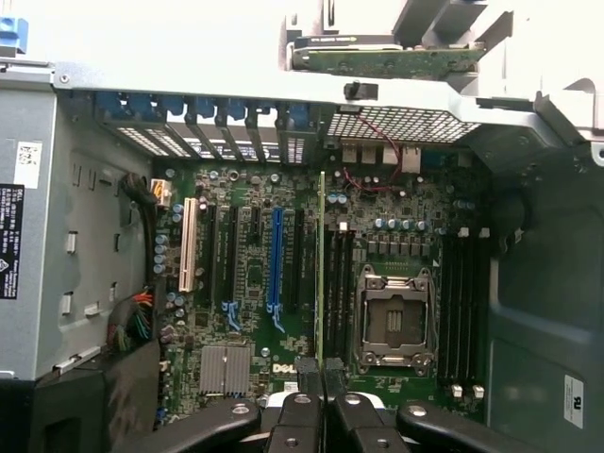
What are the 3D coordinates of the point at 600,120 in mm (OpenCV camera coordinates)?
(174, -64, 214)

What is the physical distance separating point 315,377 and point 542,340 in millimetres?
243

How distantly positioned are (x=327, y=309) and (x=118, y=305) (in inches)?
7.08

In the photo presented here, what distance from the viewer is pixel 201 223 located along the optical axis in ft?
1.156

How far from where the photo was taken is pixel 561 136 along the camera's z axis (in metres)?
0.227

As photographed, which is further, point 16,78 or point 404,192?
point 404,192

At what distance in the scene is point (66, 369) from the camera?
226 millimetres

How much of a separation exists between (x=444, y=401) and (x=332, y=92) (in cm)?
30.5

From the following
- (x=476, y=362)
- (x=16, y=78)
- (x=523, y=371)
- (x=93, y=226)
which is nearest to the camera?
(x=16, y=78)

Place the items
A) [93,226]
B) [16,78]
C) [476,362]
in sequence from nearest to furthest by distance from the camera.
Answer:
[16,78], [93,226], [476,362]

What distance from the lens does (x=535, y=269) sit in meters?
0.296

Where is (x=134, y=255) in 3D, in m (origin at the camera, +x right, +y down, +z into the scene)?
(-0.146, 0.022, 0.325)

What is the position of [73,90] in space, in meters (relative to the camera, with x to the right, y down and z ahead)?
(-0.137, -0.085, 0.221)

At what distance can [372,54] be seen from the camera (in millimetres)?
304

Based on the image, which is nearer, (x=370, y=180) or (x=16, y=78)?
(x=16, y=78)

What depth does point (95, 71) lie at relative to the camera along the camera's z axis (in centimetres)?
20.5

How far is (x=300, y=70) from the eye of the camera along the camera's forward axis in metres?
0.340

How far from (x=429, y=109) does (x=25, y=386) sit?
27.3 centimetres

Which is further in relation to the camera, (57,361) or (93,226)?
(93,226)

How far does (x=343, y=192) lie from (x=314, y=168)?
1.40 inches

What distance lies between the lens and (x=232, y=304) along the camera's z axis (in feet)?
1.108

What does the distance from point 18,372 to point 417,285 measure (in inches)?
12.02

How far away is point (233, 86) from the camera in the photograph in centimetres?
20.7
